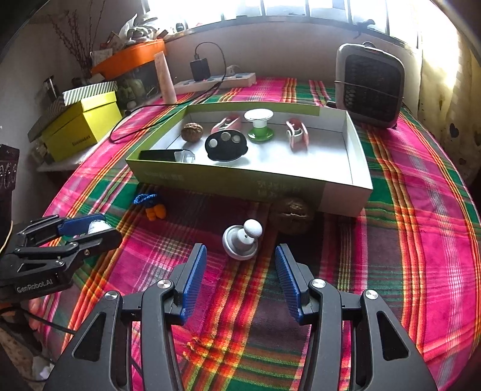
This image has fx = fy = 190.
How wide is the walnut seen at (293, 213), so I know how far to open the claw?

32 mm.

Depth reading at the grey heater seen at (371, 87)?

184 mm.

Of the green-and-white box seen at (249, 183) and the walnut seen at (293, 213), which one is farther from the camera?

The green-and-white box.

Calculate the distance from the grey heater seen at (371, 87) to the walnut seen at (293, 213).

250 mm.

